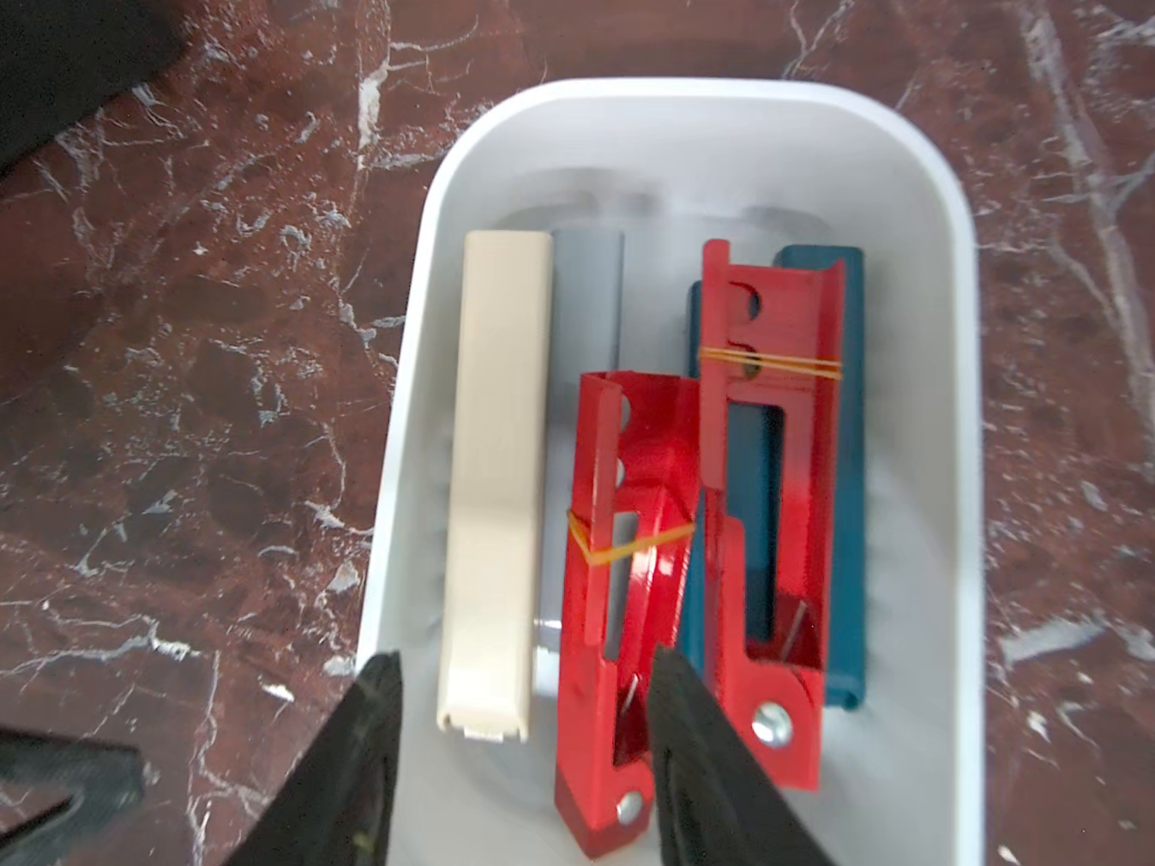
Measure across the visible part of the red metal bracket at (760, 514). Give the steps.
Real size ~ 3.9 cm
Opposite edges: (704, 513), (831, 517)
Size in pixels = sqrt((831 - 704)**2 + (517 - 513)**2) = 127 px
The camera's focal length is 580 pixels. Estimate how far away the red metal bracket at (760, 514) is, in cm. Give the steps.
Depth = focal length * real size / size in pixels = 580 * 3.9 / 127 = 17.8 cm
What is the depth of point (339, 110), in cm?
28.2
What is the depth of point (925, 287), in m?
0.173
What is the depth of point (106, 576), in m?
0.258
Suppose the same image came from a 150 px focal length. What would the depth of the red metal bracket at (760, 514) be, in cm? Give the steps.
Depth = focal length * real size / size in pixels = 150 * 3.9 / 127 = 4.6 cm
